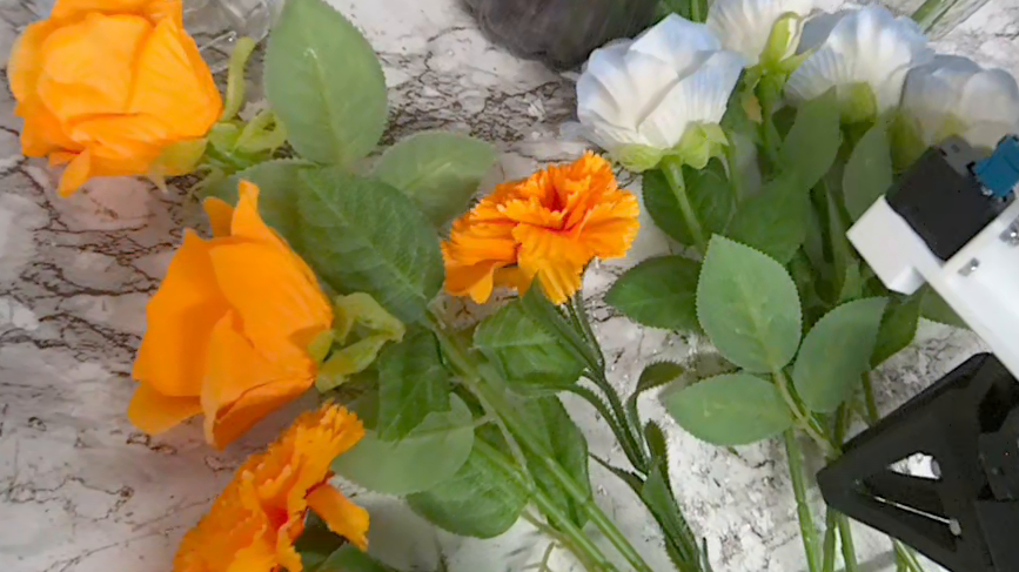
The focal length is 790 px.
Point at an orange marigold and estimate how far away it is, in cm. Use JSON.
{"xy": [554, 223], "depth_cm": 24.9}
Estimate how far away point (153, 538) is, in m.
0.251
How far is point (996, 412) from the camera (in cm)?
26.5
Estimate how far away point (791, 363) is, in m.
0.309
